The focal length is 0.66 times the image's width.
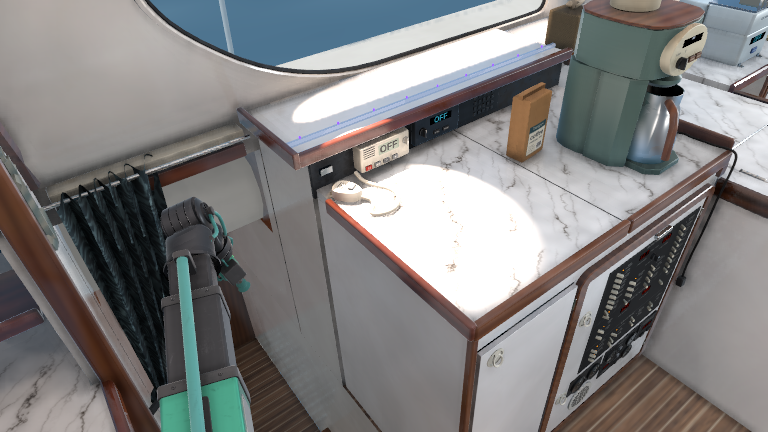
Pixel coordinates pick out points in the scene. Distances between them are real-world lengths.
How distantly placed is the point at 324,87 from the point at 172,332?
1.187m

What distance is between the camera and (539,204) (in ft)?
4.490

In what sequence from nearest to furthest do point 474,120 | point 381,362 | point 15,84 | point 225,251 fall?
point 225,251 < point 15,84 < point 381,362 < point 474,120

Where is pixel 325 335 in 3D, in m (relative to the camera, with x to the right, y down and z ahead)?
(-0.227, 0.464, 1.982)

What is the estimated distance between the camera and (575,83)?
57.63 inches

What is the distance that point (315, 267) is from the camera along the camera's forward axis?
1736mm

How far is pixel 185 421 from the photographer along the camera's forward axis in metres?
0.588

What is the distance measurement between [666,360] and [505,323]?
1.289 meters

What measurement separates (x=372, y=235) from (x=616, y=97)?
2.500ft

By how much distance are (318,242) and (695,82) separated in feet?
5.663

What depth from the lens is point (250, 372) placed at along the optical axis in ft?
10.535

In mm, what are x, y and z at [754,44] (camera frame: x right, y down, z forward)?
(1600, -741, 2203)

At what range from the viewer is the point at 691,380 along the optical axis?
198.5 centimetres

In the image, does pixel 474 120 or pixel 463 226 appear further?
pixel 474 120

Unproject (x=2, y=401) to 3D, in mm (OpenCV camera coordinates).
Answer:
(-777, 378, 1039)

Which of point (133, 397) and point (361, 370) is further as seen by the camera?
point (361, 370)

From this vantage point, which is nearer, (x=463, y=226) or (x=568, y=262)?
(x=568, y=262)

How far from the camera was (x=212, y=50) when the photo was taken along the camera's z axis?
1314 mm

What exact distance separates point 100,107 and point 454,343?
102.7cm

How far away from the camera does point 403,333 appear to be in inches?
54.06

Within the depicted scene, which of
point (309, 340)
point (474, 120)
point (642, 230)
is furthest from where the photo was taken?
point (309, 340)

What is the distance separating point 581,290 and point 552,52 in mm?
976

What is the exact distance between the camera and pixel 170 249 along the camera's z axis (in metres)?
0.775
